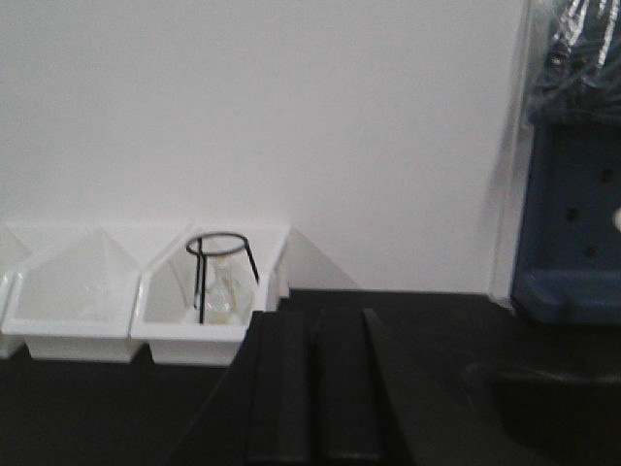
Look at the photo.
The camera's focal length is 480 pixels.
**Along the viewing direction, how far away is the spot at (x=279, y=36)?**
About 26.0 in

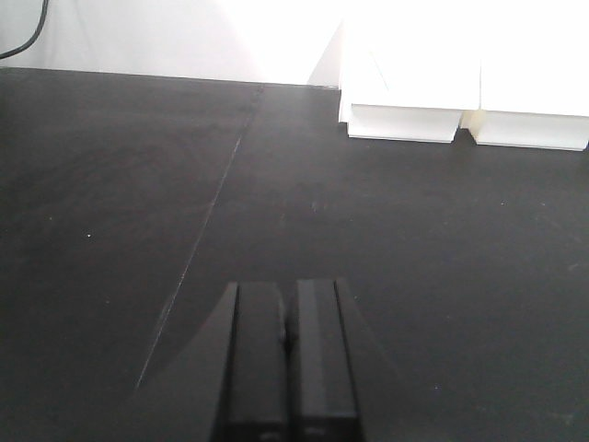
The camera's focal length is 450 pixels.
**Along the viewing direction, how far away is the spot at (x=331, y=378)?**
About 3.2 in

